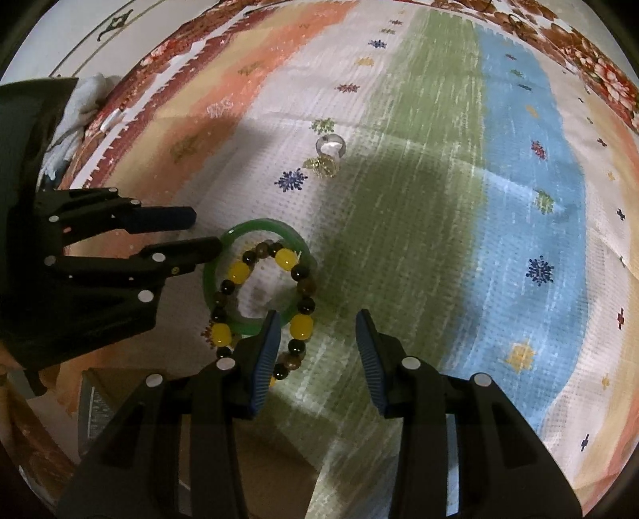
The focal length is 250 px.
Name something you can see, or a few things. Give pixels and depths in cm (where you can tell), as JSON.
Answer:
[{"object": "grey rag", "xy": [80, 108]}, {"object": "silver ring", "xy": [330, 146]}, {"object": "brown box", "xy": [264, 459], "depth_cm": 11.7}, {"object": "green bangle", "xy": [260, 226]}]

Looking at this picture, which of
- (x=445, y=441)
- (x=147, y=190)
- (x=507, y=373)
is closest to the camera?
(x=445, y=441)

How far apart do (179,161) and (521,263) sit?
30.0 cm

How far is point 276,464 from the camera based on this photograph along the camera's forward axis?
115 millimetres

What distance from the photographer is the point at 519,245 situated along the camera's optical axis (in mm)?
126

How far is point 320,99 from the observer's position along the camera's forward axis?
0.192m

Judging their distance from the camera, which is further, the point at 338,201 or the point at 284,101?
the point at 284,101

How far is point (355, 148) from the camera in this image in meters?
0.169

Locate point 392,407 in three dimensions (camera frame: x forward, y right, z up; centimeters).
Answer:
(6.4, 2.3, -4.7)

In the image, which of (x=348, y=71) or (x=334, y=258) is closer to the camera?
(x=334, y=258)

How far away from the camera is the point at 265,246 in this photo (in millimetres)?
153

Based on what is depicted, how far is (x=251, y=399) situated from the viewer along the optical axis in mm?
66

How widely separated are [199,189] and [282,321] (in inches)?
5.11

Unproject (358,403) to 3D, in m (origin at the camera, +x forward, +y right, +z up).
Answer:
(0.120, 0.022, -0.082)

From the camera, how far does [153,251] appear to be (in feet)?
0.351

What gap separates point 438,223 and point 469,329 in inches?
2.69

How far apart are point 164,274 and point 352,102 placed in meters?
0.197

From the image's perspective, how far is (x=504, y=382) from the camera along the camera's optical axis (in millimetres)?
104
